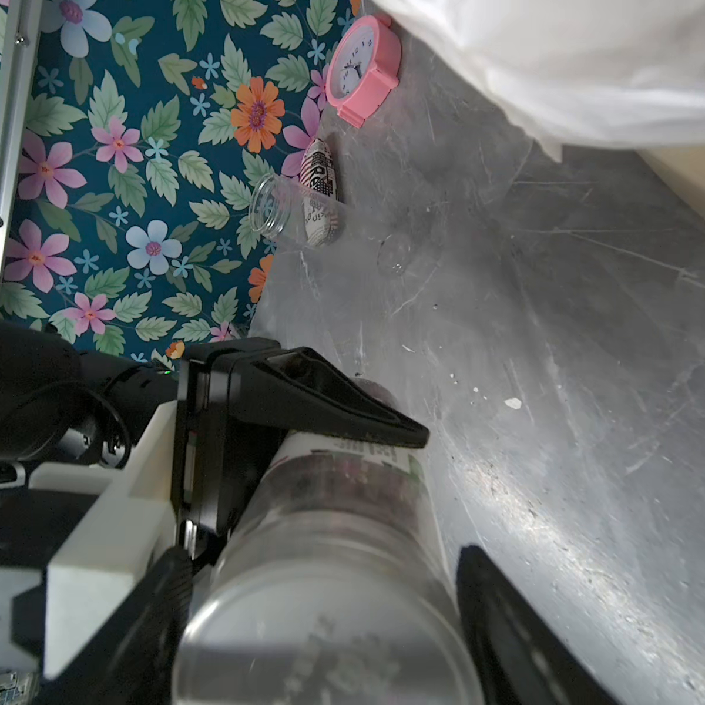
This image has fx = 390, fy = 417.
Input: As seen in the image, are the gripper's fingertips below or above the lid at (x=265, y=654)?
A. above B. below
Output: A
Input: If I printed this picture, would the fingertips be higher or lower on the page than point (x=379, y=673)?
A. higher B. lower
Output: A
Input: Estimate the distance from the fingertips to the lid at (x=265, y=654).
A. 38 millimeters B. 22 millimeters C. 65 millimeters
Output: B
